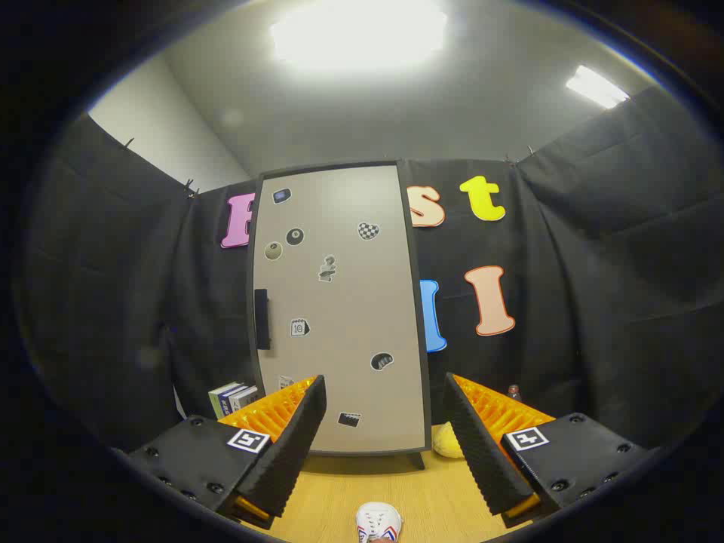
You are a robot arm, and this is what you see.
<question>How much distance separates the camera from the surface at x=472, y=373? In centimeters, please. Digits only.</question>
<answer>83.5</answer>
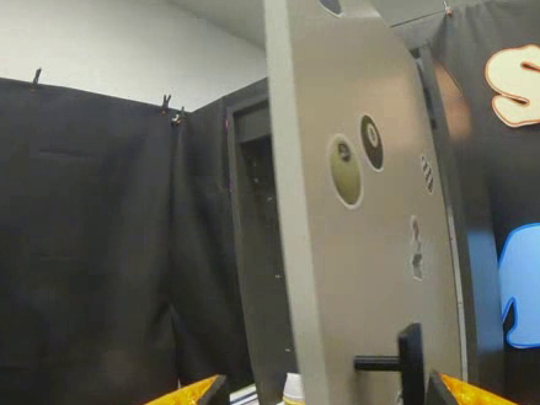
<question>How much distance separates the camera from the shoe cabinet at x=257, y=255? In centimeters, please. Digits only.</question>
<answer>68.7</answer>
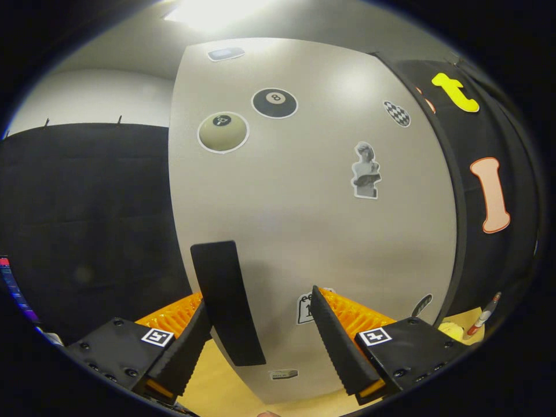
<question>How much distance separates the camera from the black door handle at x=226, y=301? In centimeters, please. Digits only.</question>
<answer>11.4</answer>
